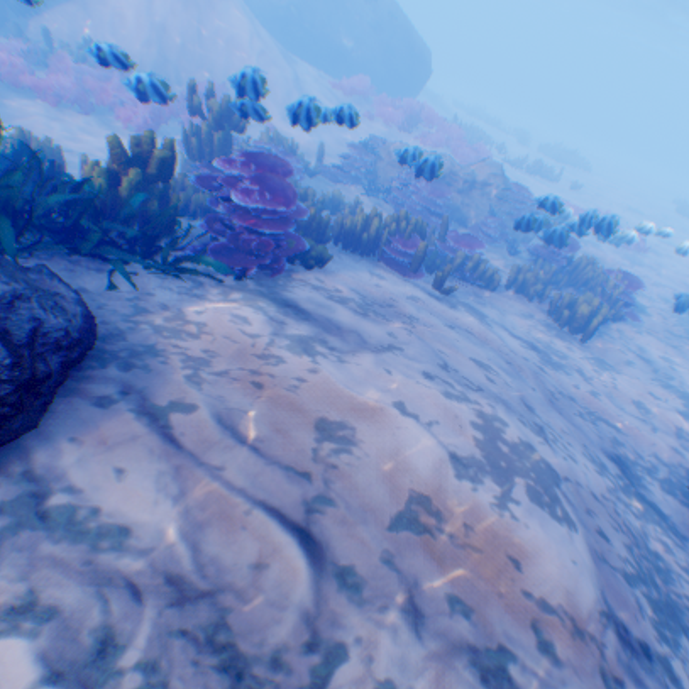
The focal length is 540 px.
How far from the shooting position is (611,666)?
131 inches

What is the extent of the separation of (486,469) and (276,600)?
217 cm

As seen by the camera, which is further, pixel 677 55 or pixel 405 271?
pixel 677 55

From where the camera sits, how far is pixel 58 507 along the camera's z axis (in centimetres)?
300

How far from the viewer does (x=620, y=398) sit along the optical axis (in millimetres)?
9373

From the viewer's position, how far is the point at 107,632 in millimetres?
2507

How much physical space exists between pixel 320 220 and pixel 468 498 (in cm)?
639

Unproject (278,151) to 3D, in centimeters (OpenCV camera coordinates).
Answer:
(-143, -444, 1312)

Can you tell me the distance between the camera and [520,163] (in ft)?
89.4

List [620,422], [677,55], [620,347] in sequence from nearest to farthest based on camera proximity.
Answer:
[620,422] < [620,347] < [677,55]

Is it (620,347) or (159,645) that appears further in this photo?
(620,347)

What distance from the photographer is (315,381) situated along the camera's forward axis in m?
4.56

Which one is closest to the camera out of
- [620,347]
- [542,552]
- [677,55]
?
[542,552]

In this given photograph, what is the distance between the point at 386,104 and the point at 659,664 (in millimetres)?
21762

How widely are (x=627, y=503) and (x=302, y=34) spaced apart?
27058 millimetres

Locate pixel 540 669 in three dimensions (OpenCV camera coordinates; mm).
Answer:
(1144, 1888, 2930)

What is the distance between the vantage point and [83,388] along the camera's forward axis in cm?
386

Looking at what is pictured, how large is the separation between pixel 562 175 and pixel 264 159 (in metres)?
28.1

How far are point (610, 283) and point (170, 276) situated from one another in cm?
1069

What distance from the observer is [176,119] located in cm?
1630

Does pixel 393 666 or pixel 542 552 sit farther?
pixel 542 552

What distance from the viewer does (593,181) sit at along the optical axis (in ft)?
106

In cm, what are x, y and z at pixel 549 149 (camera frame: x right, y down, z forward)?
(1469, -1376, 3768)
